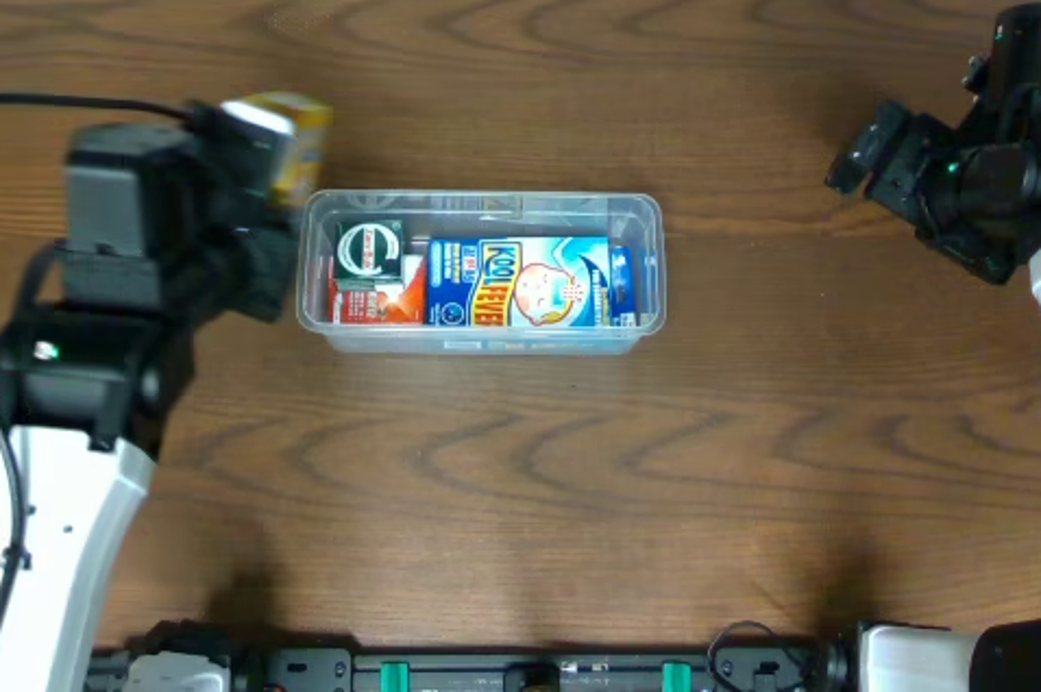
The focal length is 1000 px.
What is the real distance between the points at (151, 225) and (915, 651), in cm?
51.7
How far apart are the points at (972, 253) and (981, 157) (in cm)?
9.3
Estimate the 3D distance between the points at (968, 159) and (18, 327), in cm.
53.8
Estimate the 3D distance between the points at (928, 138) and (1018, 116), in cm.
9.4
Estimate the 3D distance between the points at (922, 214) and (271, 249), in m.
0.421
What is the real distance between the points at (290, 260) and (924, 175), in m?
0.411
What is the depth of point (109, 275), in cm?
50.1
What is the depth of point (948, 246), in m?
0.657
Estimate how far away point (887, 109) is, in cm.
66.7
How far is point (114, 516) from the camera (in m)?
0.462
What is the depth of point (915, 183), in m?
0.650
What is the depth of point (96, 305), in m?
0.509
